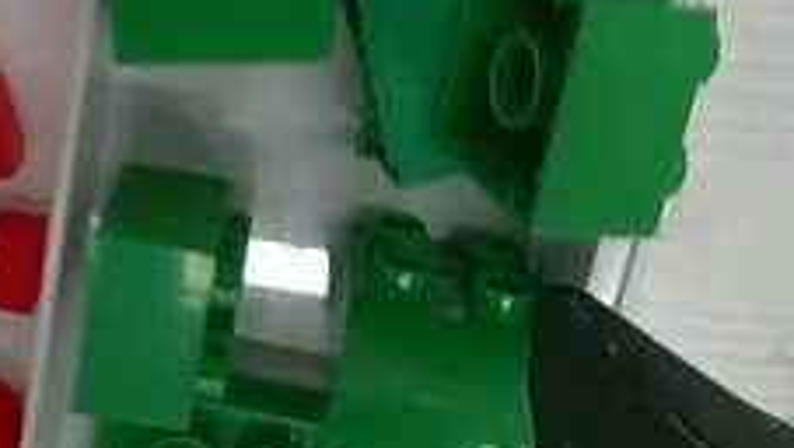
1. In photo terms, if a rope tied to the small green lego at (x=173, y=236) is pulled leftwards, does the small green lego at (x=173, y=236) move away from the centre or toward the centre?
Away from the centre
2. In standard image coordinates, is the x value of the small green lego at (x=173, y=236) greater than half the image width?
No
